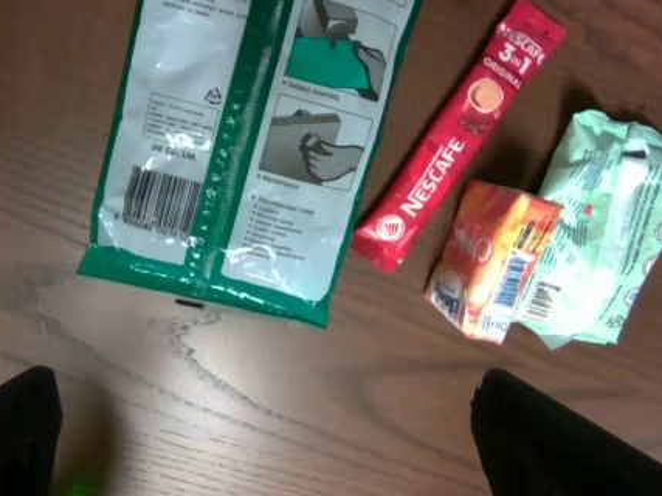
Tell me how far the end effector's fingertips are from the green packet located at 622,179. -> 25.8 centimetres
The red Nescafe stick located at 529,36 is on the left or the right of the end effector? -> right
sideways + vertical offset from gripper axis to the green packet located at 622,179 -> right: 18.9 centimetres, then down: 2.5 centimetres
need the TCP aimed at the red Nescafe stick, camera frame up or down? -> up
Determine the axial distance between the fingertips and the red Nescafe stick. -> 20.0 centimetres
